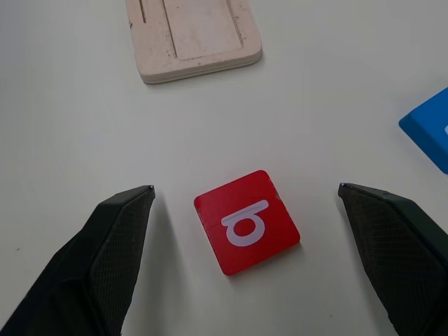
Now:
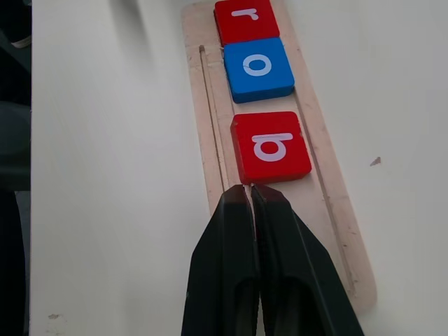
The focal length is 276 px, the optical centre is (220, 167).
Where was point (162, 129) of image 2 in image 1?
out of view
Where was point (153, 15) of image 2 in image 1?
out of view
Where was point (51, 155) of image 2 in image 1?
out of view
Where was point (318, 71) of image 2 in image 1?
out of view
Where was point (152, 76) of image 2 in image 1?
out of view
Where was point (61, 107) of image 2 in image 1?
out of view
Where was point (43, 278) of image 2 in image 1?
out of view
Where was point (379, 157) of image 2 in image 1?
out of view
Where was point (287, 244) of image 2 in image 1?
on the gripper
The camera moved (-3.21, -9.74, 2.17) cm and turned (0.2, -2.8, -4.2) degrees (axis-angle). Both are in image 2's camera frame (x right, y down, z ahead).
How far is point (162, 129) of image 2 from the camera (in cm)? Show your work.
Match in image 1: out of view, so can't triangulate
Depth ≈ 14.1 cm
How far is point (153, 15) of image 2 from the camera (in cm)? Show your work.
Match in image 1: out of view, so can't triangulate
Depth ≈ 16.9 cm
